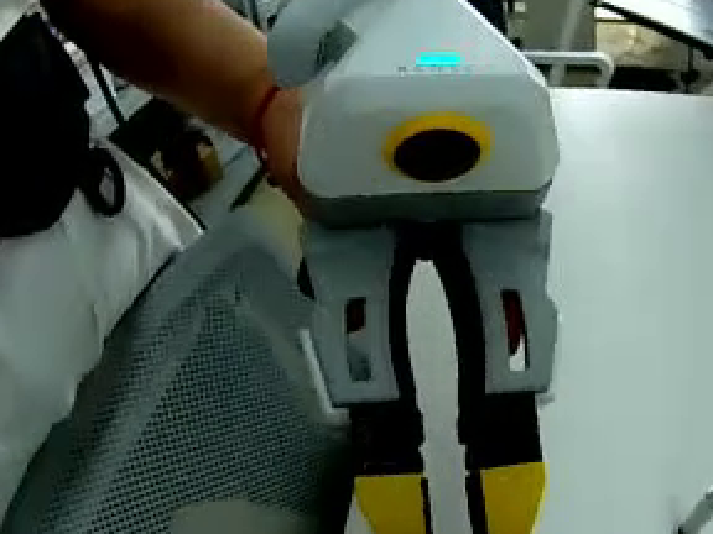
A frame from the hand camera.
<question>Find the real distance, not the image one, between the spot at x=635, y=448 and the spot at x=295, y=421. Use millimeters. Return JSON.</question>
<answer>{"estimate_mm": 222}</answer>
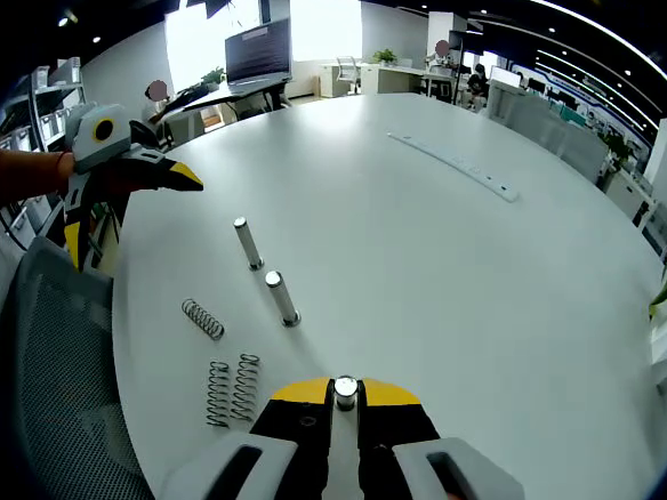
<question>Find the real distance, not the image one, between the spot at x=252, y=321 and the spot at x=521, y=314. Use millimeters. Return JSON.</question>
<answer>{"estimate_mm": 260}</answer>
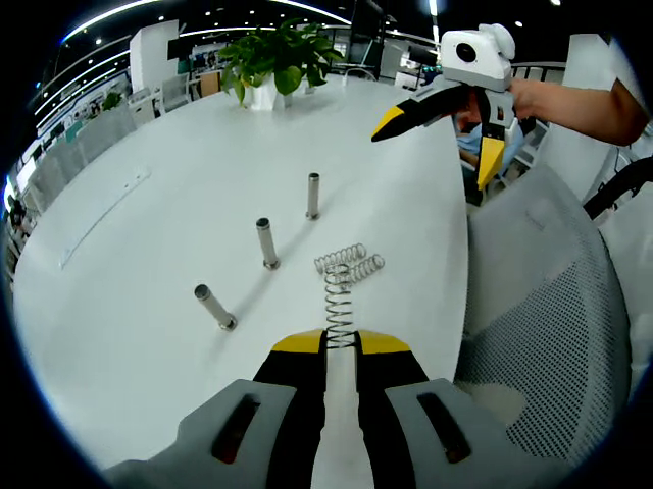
<question>Find the real distance, not the image one, between the spot at x=193, y=392 and the spot at x=362, y=256. Use millimeters. Return JSON.</question>
<answer>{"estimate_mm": 215}</answer>
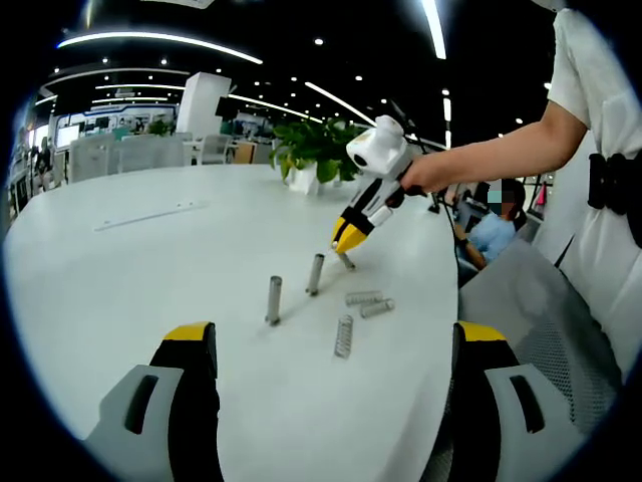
<question>Find the real distance, not the image one, between the spot at x=443, y=393 and the spot at x=320, y=181. Use millimeters. Return JSON.</question>
<answer>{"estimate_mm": 674}</answer>
